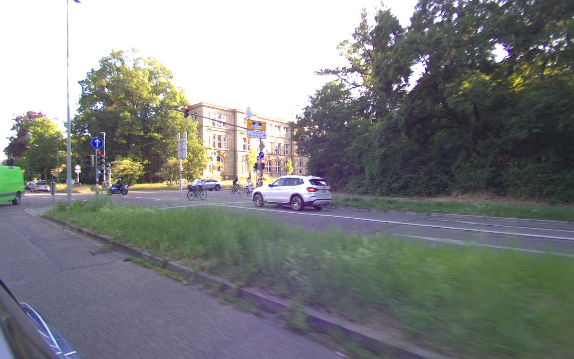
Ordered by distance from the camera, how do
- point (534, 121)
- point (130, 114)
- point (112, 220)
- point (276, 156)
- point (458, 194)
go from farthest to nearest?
point (276, 156) > point (130, 114) > point (458, 194) > point (534, 121) > point (112, 220)

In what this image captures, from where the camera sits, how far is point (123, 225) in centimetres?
796

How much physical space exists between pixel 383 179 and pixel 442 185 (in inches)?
154

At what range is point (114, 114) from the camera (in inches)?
2061

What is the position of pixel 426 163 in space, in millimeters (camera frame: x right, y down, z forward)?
(12646, -1274, 26189)

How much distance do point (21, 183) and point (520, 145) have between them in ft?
96.8

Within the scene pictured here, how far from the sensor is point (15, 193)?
1824 cm

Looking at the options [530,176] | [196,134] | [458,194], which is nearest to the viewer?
[530,176]

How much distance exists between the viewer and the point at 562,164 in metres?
15.7

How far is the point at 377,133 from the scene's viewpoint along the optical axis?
22465 mm

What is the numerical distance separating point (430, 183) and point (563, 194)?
24.6ft

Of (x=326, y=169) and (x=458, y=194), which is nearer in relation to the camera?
(x=458, y=194)

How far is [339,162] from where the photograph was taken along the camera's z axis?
3004cm

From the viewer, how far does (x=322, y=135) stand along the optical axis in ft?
84.3

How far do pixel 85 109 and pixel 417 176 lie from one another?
181ft

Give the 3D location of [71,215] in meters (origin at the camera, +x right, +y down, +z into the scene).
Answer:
(-8.02, 1.36, 11.35)

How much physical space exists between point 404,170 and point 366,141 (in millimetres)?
4356

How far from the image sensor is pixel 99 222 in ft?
28.8

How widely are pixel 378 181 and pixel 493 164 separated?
732 centimetres

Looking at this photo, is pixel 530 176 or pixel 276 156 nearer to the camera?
pixel 530 176

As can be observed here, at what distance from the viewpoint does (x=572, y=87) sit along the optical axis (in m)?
11.9

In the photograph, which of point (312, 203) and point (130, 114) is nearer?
point (312, 203)

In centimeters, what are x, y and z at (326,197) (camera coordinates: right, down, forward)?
(213, 86, 1427)
